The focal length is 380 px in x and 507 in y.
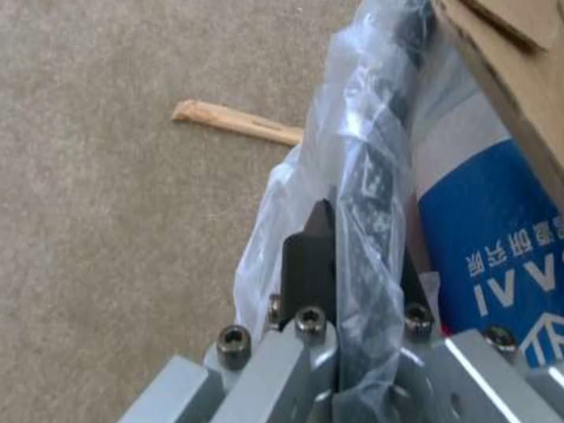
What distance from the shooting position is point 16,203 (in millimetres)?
422

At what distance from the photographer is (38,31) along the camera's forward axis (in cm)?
51.8

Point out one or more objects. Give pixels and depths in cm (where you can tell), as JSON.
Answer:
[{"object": "bag", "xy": [353, 172]}, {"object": "stick", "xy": [236, 122], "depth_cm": 47.4}]

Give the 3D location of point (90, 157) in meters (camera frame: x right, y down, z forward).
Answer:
(-0.219, -0.047, 0.452)

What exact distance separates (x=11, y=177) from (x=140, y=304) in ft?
0.617

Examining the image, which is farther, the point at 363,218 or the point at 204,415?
the point at 363,218

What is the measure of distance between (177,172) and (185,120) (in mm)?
58

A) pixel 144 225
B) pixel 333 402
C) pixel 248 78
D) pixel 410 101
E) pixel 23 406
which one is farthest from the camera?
pixel 248 78

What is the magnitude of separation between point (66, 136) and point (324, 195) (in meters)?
0.424

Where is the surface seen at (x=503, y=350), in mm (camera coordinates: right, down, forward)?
(55, 26, 90)

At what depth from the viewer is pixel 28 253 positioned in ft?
1.319

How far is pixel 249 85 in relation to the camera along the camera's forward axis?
20.27 inches

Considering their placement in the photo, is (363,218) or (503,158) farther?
(503,158)

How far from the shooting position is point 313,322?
99 millimetres

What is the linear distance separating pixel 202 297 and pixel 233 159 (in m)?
0.136

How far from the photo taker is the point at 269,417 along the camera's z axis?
72mm

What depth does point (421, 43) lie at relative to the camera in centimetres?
12.0

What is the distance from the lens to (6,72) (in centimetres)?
48.9
